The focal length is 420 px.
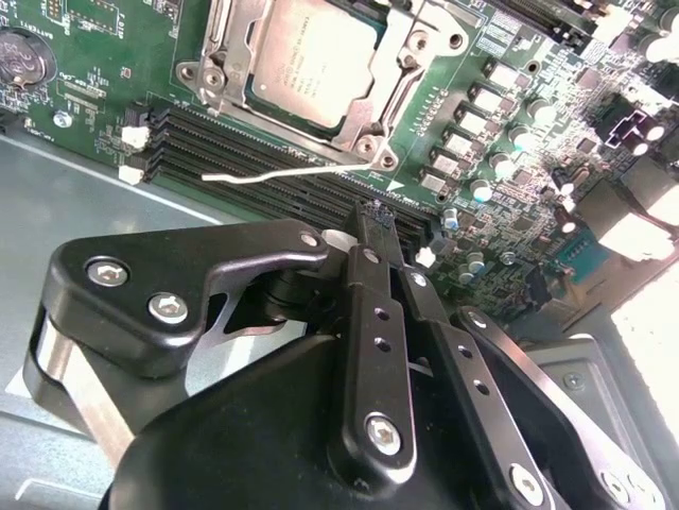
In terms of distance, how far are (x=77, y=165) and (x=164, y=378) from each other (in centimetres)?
17.9

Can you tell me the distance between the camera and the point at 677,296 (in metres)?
0.163

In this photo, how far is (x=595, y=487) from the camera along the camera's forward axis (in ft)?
0.246

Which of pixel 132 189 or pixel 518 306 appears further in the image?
pixel 518 306

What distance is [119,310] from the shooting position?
6.6cm

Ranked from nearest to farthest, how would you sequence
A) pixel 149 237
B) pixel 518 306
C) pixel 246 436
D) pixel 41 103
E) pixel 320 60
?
pixel 246 436 < pixel 149 237 < pixel 320 60 < pixel 41 103 < pixel 518 306

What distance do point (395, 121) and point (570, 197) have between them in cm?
9.2

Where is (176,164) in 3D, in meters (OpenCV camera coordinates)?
(-0.077, -0.042, 0.200)

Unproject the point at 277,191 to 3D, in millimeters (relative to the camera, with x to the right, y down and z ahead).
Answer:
(-30, -30, 207)

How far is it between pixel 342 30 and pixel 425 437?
0.456 feet

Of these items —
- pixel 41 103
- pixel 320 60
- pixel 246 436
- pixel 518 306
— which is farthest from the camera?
pixel 518 306

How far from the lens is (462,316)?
11.8 centimetres

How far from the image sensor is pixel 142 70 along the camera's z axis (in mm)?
177

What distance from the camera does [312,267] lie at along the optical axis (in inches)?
4.28

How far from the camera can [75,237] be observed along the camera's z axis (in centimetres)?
17.7

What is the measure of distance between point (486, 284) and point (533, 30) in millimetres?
129

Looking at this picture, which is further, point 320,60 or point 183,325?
point 320,60

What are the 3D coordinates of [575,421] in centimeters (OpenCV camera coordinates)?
(5.1, 3.6, 8.9)

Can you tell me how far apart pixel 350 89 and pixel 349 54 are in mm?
13

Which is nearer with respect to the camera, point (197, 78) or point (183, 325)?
point (183, 325)

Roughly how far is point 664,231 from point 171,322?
7.43 inches

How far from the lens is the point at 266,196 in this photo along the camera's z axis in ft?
0.688

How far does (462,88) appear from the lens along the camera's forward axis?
0.169 meters
